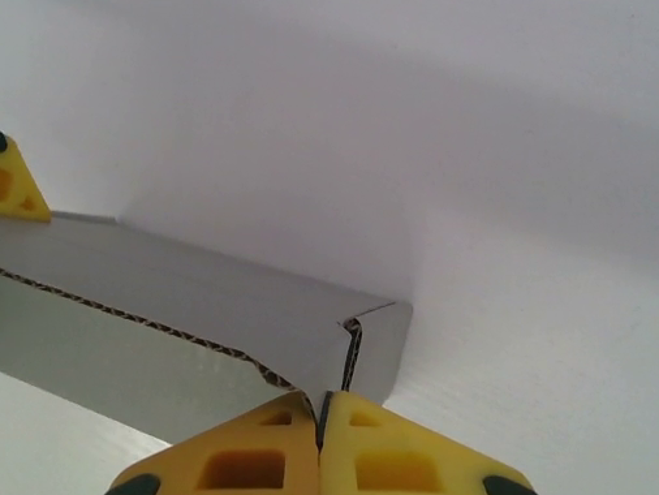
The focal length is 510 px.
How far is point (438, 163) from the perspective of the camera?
0.215 m

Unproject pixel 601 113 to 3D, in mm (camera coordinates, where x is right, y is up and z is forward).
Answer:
(107, 53, 200)

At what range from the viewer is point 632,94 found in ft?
0.648

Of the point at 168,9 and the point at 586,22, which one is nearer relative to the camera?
the point at 586,22

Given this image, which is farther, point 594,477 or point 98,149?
point 98,149

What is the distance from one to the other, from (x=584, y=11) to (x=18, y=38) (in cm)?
29.0

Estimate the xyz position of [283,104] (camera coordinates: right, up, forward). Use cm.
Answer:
(-2.2, 6.6, 23.5)

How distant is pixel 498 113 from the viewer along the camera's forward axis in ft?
0.689

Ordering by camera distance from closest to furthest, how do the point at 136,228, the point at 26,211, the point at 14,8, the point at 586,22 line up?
the point at 26,211 → the point at 586,22 → the point at 136,228 → the point at 14,8

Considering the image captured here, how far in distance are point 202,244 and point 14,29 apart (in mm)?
176

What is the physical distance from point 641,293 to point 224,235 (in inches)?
6.85

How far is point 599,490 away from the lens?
0.628 feet

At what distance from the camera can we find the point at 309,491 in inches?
2.45

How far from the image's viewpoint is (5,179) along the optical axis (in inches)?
6.84

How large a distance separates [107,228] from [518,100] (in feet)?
0.613

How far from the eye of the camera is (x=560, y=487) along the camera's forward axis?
0.639 ft

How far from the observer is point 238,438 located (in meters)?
0.075

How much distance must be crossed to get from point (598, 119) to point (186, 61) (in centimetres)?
18.9

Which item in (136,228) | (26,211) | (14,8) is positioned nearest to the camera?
(26,211)

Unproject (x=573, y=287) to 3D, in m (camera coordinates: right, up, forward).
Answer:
(0.095, -0.015, 0.198)

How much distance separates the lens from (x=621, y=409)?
19.1 centimetres

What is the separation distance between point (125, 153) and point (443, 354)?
7.15 inches
